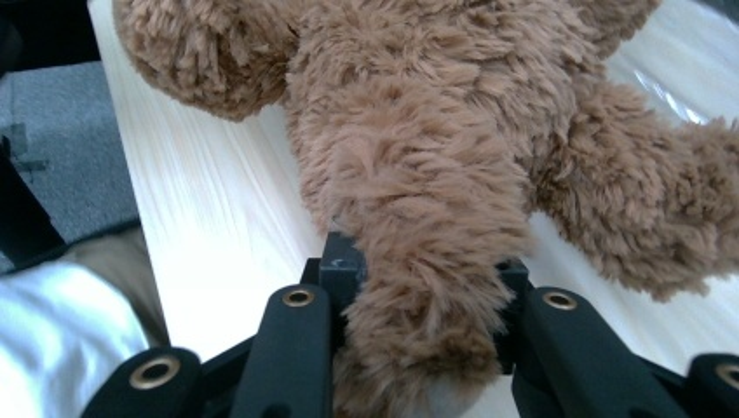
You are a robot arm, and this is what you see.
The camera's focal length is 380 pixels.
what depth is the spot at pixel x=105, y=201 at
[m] Around 1.073m.
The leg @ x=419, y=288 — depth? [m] Around 0.070m.
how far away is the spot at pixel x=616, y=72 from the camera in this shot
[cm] Around 35.2cm.
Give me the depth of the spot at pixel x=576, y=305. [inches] Around 2.6in.
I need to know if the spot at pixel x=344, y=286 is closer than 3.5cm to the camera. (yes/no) No.
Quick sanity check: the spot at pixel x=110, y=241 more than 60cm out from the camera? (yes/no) No.
